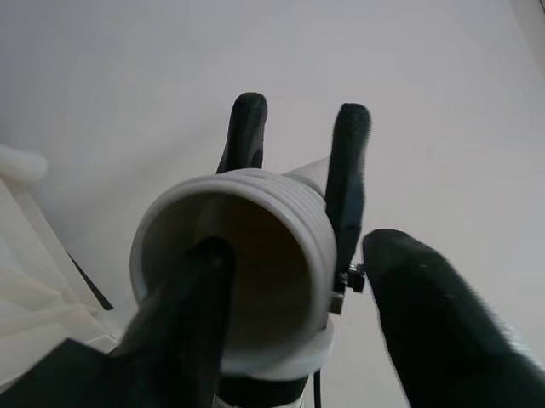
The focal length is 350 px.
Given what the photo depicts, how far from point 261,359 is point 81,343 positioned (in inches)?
1.63

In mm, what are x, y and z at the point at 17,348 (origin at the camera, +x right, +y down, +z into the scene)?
(-224, 126, 300)

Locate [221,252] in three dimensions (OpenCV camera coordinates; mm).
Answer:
(-13, 12, 83)

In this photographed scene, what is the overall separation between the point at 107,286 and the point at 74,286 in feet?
0.794

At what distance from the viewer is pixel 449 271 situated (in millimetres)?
73

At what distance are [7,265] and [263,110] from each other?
36.9 cm

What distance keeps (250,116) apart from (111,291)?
642mm

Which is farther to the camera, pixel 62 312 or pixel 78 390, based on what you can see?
pixel 62 312

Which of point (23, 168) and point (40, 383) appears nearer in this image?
point (40, 383)

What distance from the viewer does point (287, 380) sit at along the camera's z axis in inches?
6.83

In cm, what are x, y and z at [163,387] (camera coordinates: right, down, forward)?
(-2.0, 3.3, 6.2)

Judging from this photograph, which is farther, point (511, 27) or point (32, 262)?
point (511, 27)

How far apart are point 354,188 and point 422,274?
73mm

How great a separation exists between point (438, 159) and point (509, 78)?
28.4 centimetres

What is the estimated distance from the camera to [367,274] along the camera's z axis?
0.089 meters

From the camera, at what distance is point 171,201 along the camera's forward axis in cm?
8.5

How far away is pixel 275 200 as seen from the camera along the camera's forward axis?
0.266ft

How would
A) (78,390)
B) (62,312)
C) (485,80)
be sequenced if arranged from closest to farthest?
(78,390), (62,312), (485,80)

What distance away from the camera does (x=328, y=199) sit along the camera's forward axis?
14.0 cm

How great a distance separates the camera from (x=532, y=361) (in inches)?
2.61

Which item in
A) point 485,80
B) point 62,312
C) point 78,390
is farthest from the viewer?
point 485,80

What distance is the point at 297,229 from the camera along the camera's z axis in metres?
0.080

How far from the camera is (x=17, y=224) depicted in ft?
1.402
